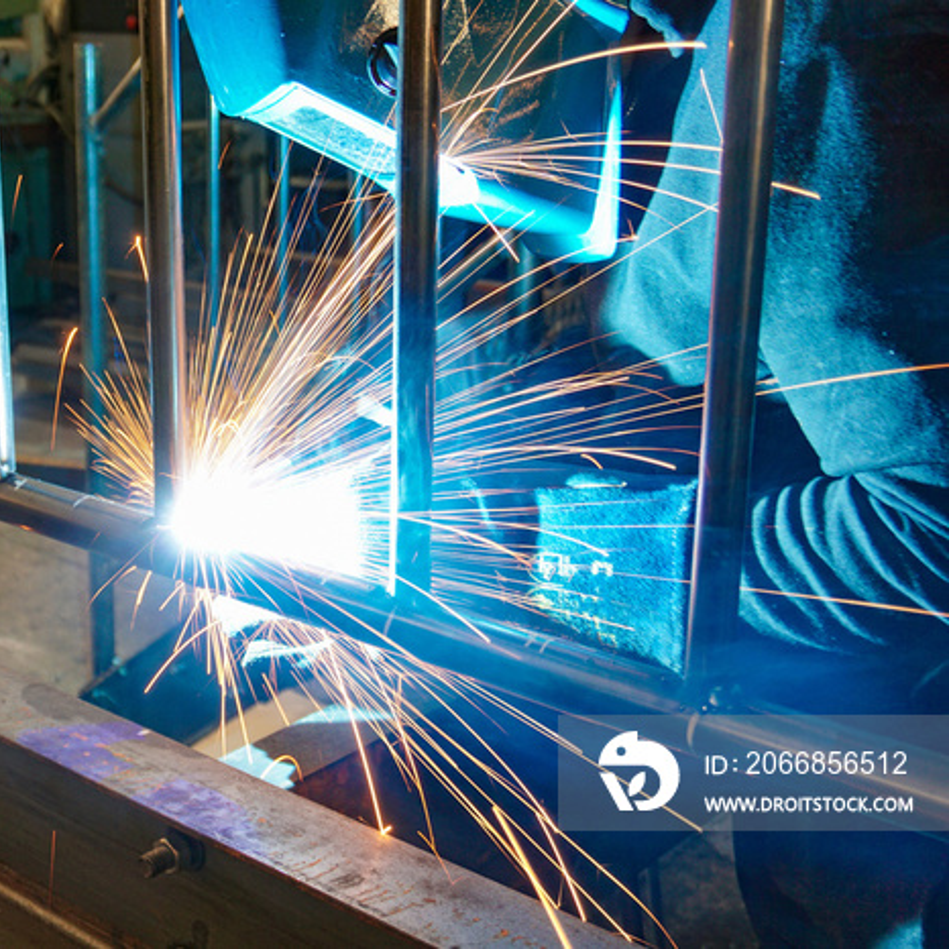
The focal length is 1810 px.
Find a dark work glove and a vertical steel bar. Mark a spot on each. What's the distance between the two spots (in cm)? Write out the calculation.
Dark work glove: at (587, 552), depth ≈ 110.4 cm
Vertical steel bar: at (92, 312), depth ≈ 180.1 cm
Offset across the image ≈ 41.4 cm
Depth offset = 180.1 - 110.4 = 69.7 cm
Distance = √(offset across the image² + depth offset²) = √(41.4² + 69.7²) = 81.1 cm
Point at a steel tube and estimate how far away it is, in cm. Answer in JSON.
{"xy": [277, 585], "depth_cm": 90.3}
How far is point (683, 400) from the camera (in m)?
1.20
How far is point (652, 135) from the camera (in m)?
1.14
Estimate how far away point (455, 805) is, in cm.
113.1
